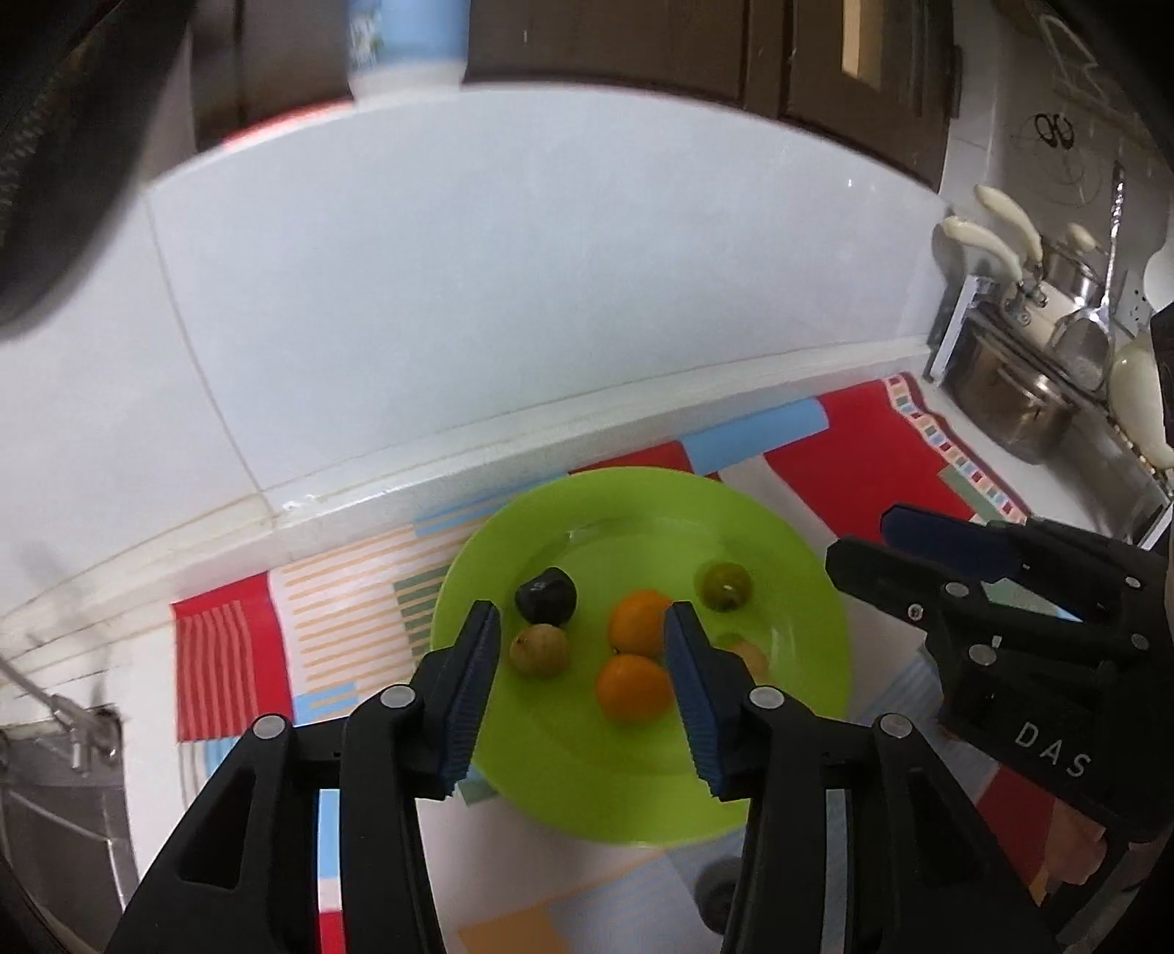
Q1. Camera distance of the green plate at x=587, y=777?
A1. 16.8 cm.

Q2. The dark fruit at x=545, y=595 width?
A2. 3.0 cm.

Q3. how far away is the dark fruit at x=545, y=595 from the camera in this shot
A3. 21.5 cm.

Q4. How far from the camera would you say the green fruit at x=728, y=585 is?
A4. 22.4 cm.

